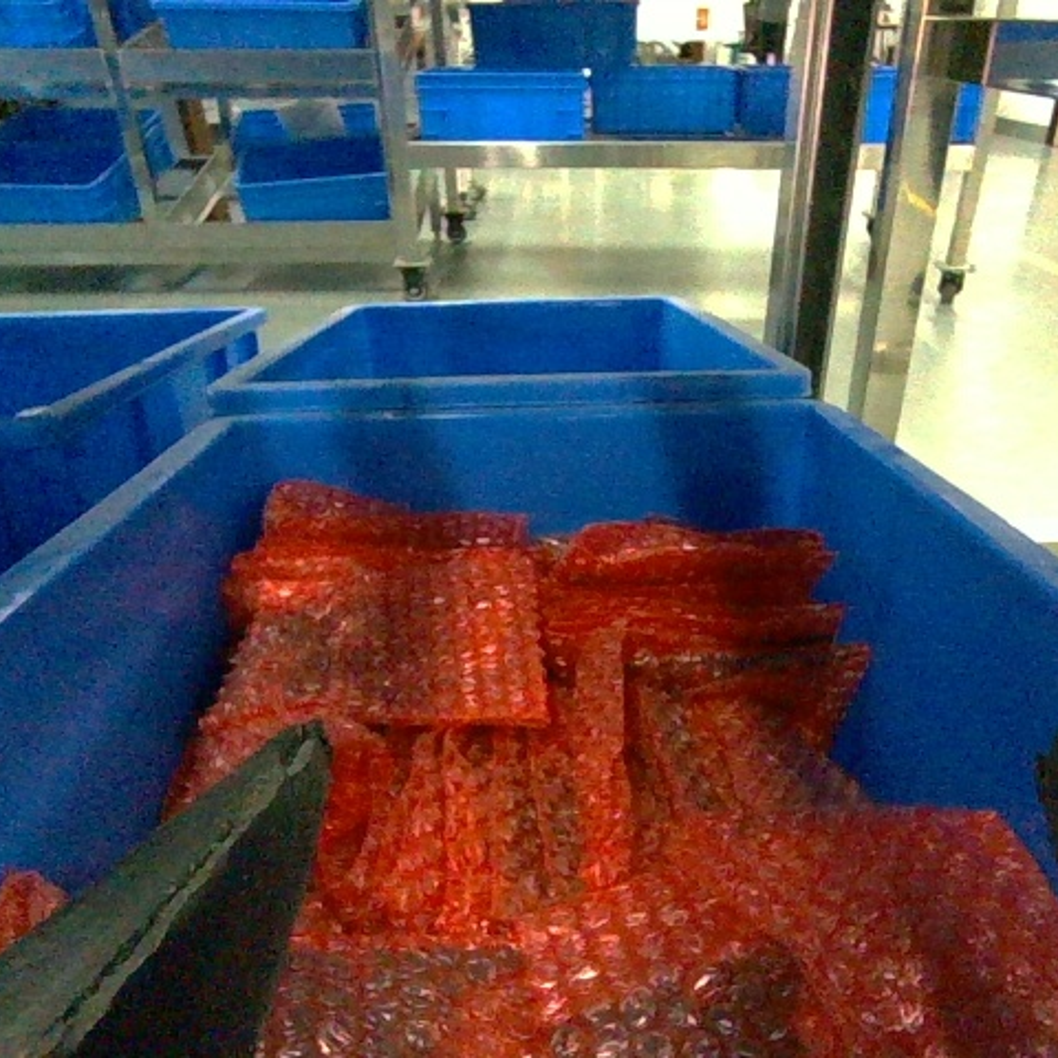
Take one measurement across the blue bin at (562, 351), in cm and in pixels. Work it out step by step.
Physical span ≈ 35.3 cm
Edge pixels: (253, 360), (764, 346)
Span in the image = √((764 − 253)² + (360 − 346)²) = 511 px
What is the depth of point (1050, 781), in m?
0.10
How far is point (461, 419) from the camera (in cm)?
49.9
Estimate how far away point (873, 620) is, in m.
0.41
